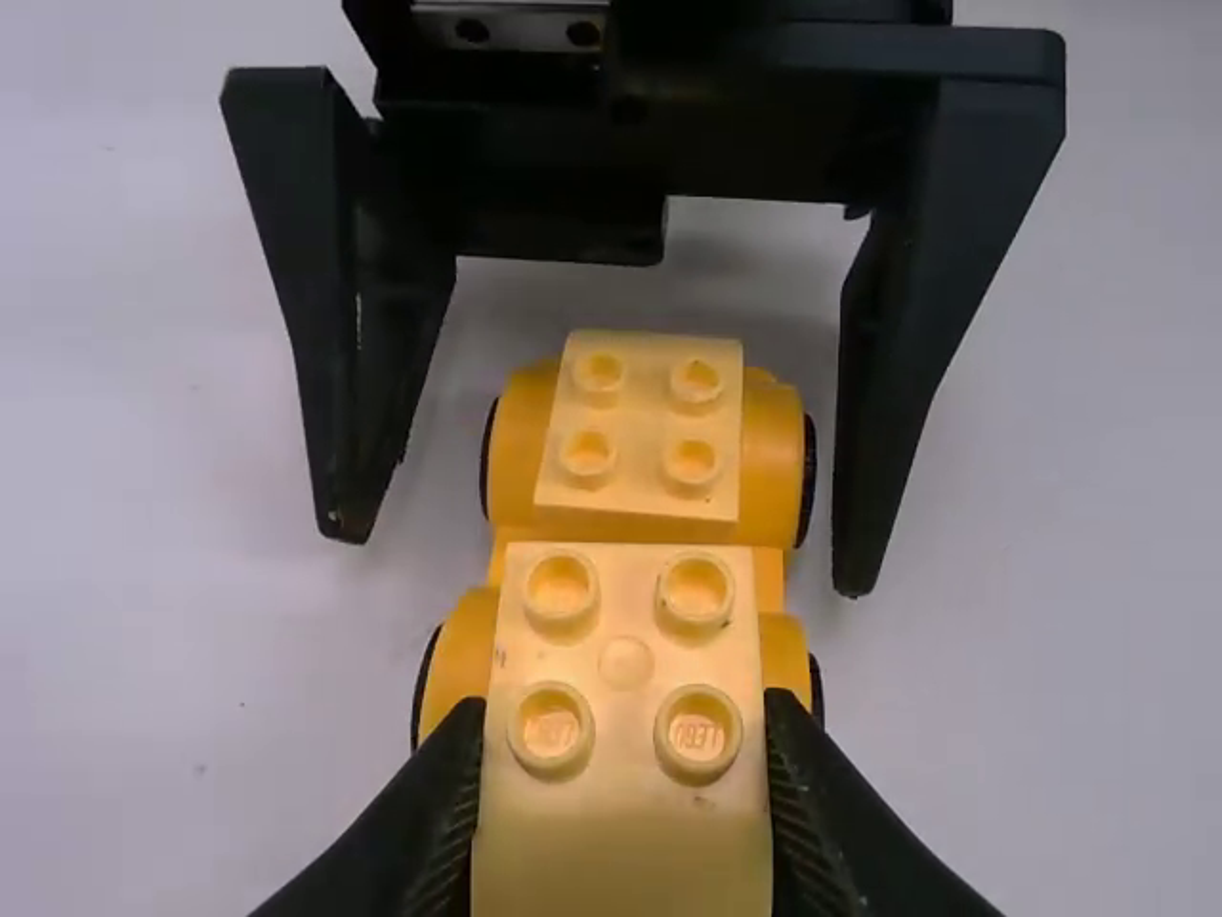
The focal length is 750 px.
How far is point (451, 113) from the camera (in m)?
0.14
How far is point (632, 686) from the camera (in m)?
0.09
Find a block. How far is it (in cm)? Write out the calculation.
Position in the image: (625, 772)
Endpoints: (485, 729), (762, 729)
Size in pixels = 762 - 485 = 277 px
Physical size ~ 3.2 cm
Depth = focal length * physical size / size in pixels = 750 * 3.2 / 277 = 8.7 cm
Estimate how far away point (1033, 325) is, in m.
0.19
